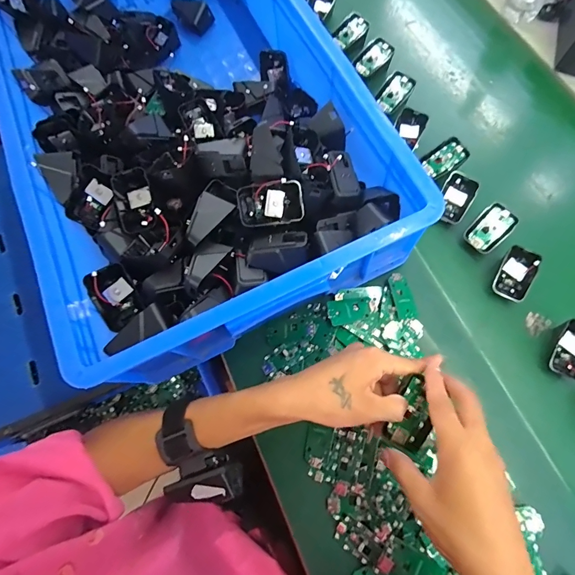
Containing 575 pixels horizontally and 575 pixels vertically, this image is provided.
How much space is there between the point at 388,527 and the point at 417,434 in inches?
4.85

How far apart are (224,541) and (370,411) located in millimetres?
276

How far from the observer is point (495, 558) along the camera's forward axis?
0.245 m

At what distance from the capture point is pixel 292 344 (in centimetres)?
46.4

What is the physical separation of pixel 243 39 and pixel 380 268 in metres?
0.494

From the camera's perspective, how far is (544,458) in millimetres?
408

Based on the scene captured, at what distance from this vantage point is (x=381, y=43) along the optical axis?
1.889 ft

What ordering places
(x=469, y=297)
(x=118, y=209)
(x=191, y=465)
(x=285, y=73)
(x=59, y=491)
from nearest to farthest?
(x=59, y=491) → (x=191, y=465) → (x=118, y=209) → (x=469, y=297) → (x=285, y=73)

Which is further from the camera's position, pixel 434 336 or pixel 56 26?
pixel 56 26

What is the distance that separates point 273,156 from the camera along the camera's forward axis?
44.0 cm

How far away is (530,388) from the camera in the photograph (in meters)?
0.464

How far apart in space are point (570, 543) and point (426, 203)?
0.392 metres

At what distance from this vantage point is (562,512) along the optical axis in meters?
0.383

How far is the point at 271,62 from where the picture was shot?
0.545 meters

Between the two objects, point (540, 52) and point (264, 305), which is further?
point (540, 52)

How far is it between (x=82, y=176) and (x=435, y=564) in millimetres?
572

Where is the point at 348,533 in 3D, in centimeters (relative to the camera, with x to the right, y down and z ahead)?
(6.9, 26.5, 40.2)

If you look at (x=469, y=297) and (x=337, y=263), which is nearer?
(x=337, y=263)

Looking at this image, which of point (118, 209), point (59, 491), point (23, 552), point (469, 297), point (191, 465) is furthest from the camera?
point (469, 297)

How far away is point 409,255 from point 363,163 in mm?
137

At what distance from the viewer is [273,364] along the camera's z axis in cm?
46.5

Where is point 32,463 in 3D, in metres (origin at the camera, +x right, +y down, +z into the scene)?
(-0.201, 0.139, 0.317)

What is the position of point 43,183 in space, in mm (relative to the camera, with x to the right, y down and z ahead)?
(-280, -122, 445)
